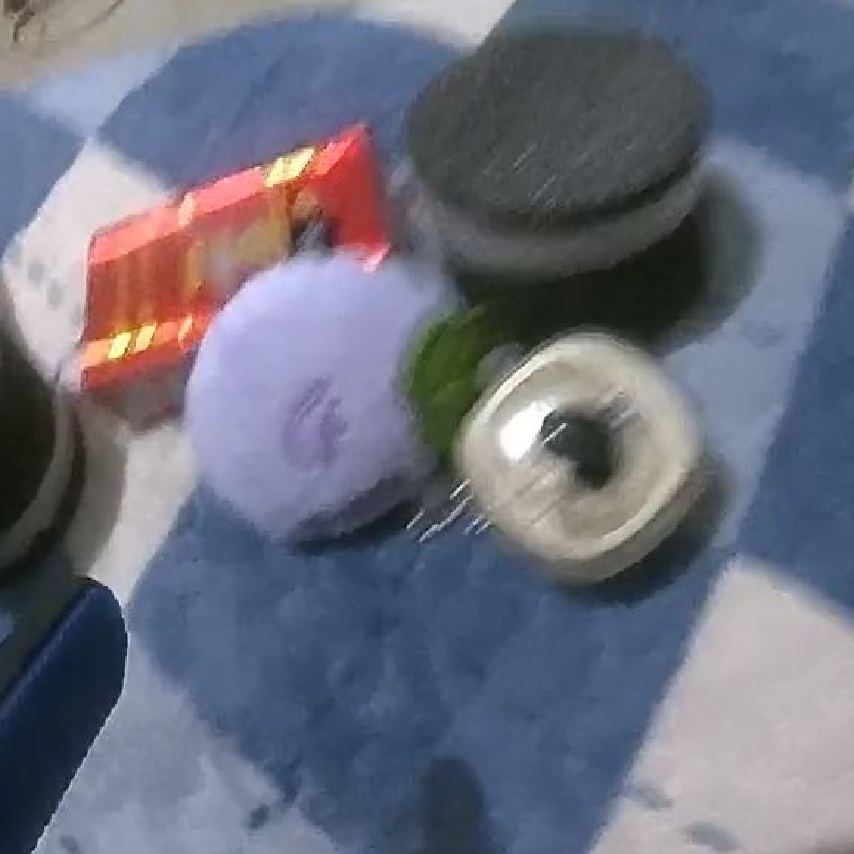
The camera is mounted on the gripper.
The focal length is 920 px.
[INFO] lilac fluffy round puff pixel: (317, 419)
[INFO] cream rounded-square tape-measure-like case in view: Y
